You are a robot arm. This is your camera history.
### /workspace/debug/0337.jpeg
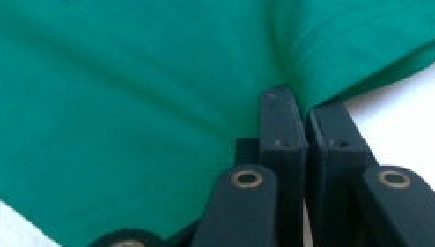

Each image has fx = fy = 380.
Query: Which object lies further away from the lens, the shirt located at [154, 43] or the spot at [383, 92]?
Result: The shirt located at [154, 43].
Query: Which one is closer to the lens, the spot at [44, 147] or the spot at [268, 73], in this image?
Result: The spot at [268, 73].
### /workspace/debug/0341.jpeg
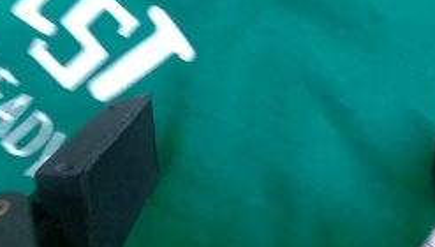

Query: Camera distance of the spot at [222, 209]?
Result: 106 millimetres.
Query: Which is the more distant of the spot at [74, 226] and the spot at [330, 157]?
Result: The spot at [330, 157].
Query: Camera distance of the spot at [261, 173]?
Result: 106 millimetres.
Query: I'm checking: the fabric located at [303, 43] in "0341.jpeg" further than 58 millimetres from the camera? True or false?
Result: True.
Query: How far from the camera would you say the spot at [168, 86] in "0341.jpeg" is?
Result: 112 millimetres.
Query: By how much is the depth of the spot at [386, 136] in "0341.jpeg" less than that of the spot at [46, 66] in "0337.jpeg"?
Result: 60 millimetres.
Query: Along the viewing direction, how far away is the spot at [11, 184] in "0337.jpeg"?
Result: 158 millimetres.
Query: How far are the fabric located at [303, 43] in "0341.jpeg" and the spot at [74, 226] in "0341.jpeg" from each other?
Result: 76 millimetres.
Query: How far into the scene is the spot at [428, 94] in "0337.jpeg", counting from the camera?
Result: 122 millimetres.
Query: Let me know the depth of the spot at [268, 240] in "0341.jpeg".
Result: 104 millimetres.
